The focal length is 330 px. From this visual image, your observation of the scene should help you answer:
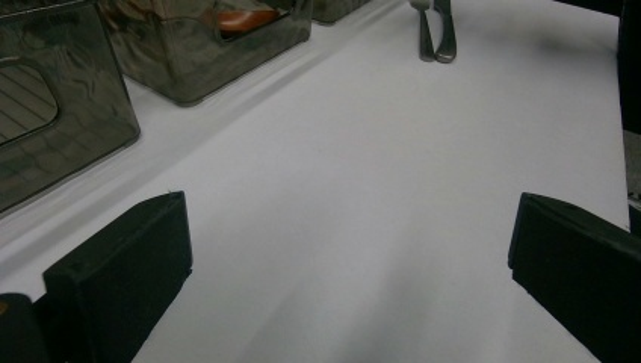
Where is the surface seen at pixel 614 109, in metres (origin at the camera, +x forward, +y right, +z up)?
(0.272, 0.245, 0.060)

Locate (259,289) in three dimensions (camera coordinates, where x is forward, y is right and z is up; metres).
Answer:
(0.140, -0.026, -0.046)

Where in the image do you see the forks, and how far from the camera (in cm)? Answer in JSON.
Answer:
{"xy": [425, 40], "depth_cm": 31.6}

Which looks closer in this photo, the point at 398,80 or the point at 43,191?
the point at 43,191

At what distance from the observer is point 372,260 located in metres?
0.155

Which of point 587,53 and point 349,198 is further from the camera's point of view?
point 587,53

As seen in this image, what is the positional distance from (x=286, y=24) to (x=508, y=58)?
217mm

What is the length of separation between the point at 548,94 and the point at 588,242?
0.270 m

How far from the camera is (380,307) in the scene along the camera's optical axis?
14.0 cm

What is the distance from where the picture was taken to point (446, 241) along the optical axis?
6.56 inches

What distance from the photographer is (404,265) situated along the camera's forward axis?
155 mm

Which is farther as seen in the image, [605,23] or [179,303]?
[605,23]

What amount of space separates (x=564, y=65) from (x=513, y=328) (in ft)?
0.966

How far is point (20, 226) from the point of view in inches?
5.83

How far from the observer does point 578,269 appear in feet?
0.217

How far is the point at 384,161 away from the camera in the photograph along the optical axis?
0.661 feet

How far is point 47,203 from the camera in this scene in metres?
0.157

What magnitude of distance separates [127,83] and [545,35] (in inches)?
16.53
